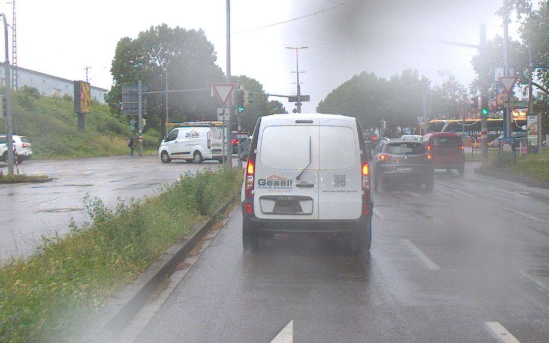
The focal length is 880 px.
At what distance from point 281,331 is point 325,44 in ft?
11.3

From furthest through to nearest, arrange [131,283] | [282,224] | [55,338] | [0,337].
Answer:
1. [282,224]
2. [131,283]
3. [55,338]
4. [0,337]

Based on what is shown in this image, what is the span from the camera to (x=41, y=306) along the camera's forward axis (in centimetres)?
520

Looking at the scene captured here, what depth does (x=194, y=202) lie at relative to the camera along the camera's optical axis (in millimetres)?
12985

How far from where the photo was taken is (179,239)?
11429 millimetres

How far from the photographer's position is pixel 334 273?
11.0 meters

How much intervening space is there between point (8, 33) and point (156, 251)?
26826mm

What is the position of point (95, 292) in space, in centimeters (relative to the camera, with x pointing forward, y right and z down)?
(709, -142, 91)

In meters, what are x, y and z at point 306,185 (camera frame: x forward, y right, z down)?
(11.05, 0.41, 0.17)

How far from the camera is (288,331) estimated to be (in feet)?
35.8

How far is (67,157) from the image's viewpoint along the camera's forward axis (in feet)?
233

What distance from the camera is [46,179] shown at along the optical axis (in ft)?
114

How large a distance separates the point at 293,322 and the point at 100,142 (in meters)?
69.7

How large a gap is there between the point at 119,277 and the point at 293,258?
3991 mm

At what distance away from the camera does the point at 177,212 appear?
13.8 metres

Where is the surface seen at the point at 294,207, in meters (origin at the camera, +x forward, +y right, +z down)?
(11.08, 0.25, 0.44)

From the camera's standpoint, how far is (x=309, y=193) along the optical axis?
11.1m

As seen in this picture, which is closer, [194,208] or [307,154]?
[307,154]

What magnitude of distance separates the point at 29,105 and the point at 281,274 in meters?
68.8

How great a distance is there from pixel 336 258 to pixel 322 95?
197cm

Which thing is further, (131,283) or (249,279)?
(249,279)

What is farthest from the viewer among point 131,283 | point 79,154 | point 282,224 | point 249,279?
point 79,154

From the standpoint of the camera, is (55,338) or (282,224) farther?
(282,224)
